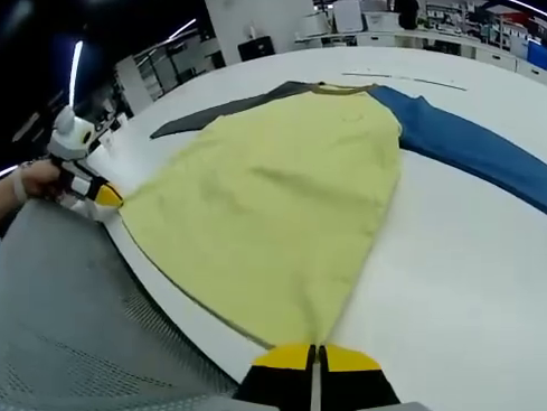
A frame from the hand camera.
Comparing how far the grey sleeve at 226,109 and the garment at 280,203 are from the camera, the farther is the grey sleeve.
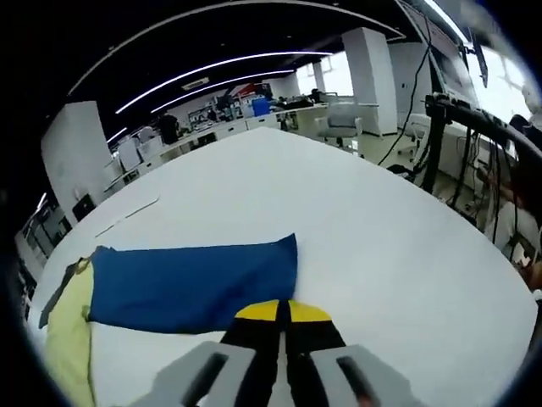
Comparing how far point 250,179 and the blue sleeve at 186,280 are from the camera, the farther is point 250,179.
